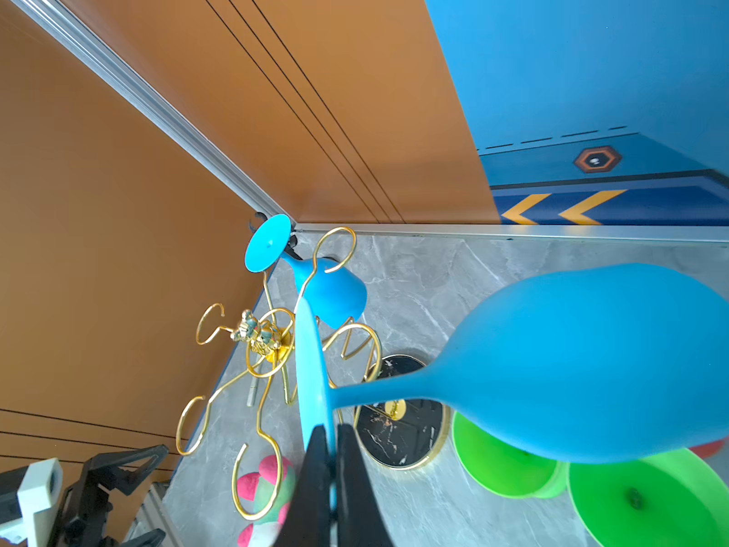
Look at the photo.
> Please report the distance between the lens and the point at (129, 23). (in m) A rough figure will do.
0.48 m
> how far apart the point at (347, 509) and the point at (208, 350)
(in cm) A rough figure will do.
87 cm
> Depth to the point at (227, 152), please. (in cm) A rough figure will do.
74 cm
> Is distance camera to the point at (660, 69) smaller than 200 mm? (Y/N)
N
